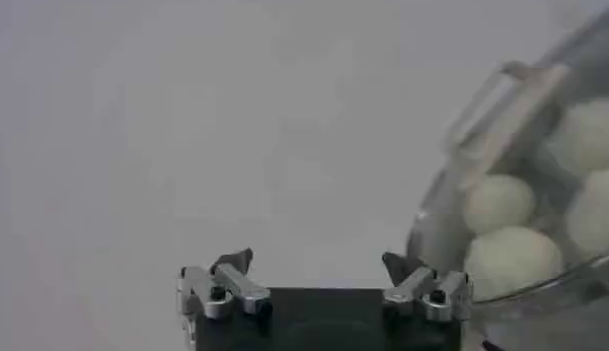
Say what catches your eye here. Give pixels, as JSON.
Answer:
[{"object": "covered steamer", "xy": [456, 231]}]

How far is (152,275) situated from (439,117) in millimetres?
593

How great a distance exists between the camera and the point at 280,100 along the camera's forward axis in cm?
61.1

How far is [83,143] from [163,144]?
14.8 centimetres

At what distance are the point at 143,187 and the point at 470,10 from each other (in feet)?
2.179

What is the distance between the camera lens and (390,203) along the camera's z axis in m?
0.608

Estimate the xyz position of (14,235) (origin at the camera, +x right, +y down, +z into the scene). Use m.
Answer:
(-0.529, 0.110, 0.602)

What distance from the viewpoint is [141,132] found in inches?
23.96

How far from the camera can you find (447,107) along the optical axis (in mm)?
600

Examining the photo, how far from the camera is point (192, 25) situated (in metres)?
0.611

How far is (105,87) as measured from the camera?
1.997 ft

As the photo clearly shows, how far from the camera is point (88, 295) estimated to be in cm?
60.0

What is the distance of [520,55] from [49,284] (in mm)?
942

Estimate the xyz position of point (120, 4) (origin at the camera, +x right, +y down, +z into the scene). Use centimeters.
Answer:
(-34.1, -31.6, 60.9)

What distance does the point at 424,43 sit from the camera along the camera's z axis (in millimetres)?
597
